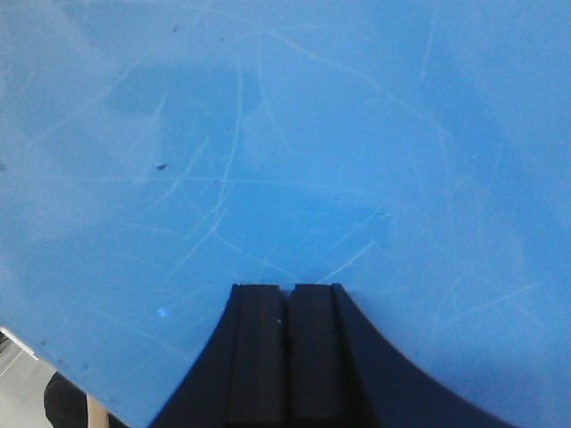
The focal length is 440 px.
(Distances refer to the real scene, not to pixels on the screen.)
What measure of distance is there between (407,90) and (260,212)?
4.7cm

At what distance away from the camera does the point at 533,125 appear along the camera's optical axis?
10.9cm

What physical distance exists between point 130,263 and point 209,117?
0.144 ft

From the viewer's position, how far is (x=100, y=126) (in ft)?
0.363

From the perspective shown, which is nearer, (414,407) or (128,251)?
(414,407)

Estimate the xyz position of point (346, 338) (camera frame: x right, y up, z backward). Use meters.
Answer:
(0.012, -0.027, -0.087)

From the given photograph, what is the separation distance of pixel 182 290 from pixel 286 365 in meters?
0.043

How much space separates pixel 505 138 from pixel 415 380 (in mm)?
66

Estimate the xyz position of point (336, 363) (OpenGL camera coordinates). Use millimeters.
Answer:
(10, -31, -85)

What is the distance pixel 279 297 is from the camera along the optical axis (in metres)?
0.105

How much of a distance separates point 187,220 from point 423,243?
62 mm

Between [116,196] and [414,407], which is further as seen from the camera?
[116,196]

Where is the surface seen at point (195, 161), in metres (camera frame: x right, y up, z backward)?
(-0.022, 0.010, -0.111)

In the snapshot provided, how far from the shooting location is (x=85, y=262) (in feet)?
0.386

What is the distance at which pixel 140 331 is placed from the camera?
0.391 feet

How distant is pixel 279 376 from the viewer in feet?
0.261

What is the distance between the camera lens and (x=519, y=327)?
0.121 metres

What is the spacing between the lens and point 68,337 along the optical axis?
0.121 metres

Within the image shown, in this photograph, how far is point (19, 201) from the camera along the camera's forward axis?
0.114m

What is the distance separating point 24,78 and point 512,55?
117 mm
